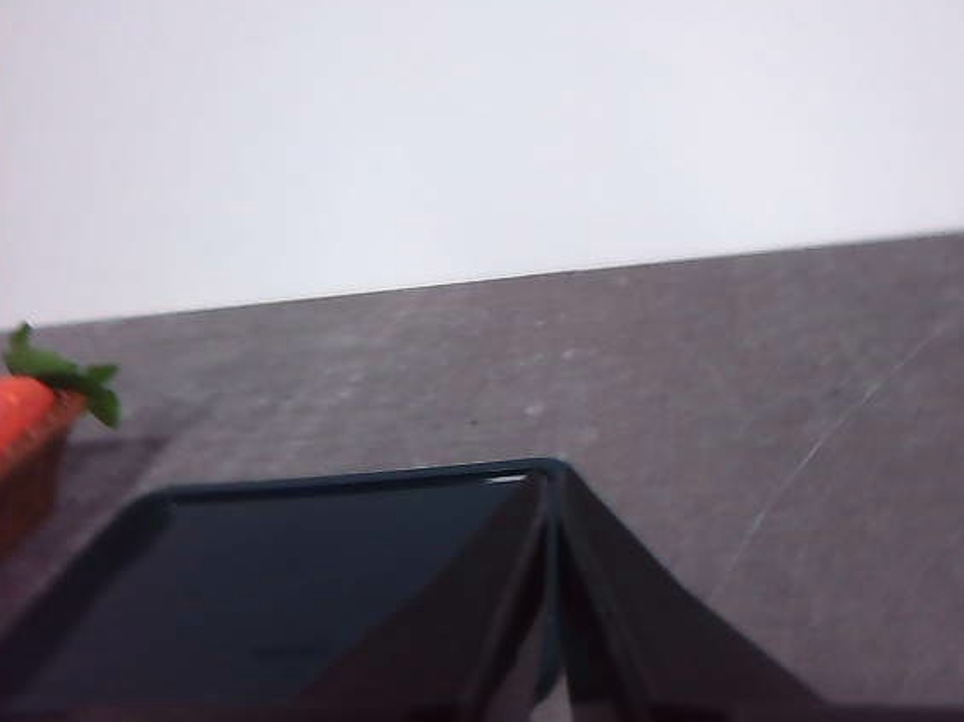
Q: How distant is the brown wicker basket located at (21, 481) from the gripper fingertips in cm? Number only.
A: 42.8
